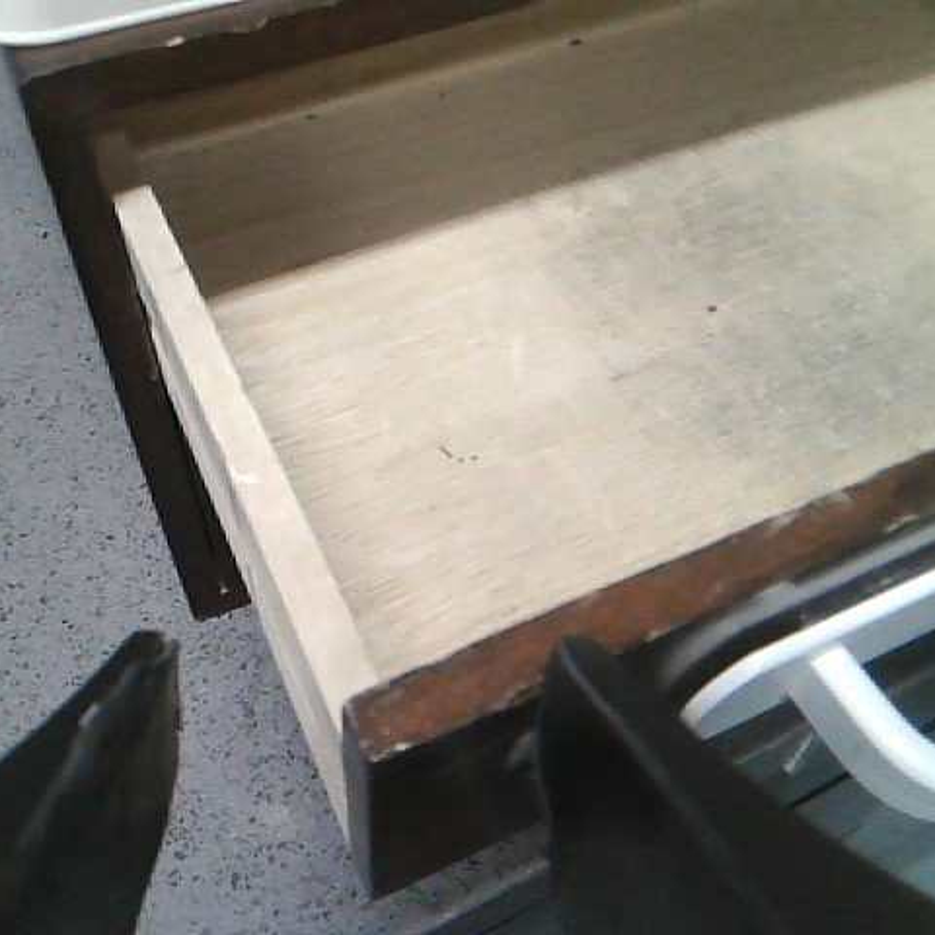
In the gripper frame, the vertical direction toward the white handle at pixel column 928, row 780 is down.
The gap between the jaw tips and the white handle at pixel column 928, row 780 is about 9.5 cm.
